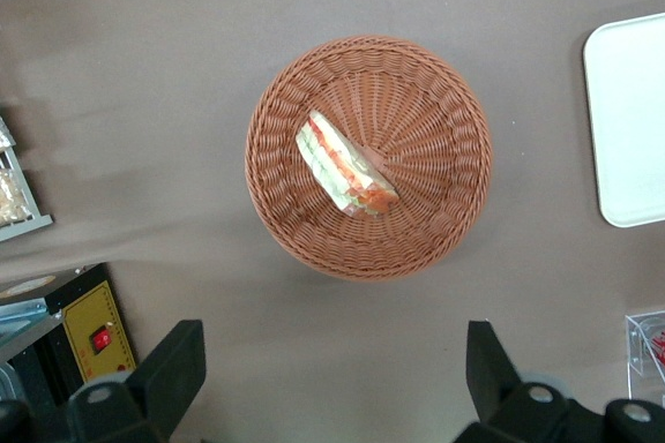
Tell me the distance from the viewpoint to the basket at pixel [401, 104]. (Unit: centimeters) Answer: 56.4 cm.
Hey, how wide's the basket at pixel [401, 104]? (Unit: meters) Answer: 0.293 m.
